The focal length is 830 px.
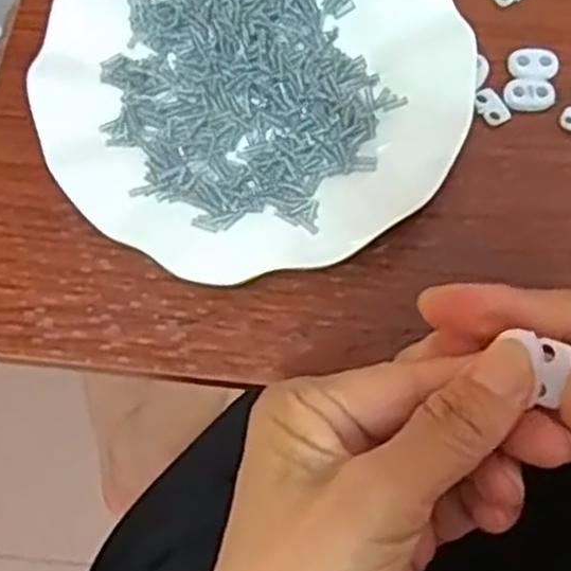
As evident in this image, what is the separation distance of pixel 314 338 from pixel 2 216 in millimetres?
145

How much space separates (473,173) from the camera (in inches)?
14.13

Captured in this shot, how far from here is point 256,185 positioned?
35.0 cm

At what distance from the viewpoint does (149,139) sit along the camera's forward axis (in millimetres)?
360

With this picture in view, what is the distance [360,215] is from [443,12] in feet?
0.34

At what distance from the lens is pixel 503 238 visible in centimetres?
35.2

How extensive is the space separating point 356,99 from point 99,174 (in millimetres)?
116

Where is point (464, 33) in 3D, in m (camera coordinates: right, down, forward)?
(0.078, -0.110, 0.354)

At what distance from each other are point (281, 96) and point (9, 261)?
0.14m

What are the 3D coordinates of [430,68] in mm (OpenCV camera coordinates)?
(64, -96, 358)

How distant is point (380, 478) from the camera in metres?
0.20

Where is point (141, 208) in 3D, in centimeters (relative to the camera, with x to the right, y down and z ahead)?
(-5.9, -3.2, 34.3)

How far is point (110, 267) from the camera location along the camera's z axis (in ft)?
1.16

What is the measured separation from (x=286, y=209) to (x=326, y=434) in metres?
0.13

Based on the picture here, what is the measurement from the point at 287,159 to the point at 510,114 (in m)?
0.10

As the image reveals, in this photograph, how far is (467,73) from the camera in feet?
1.14

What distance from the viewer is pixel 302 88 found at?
1.174ft

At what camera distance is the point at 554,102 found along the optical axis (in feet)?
1.19
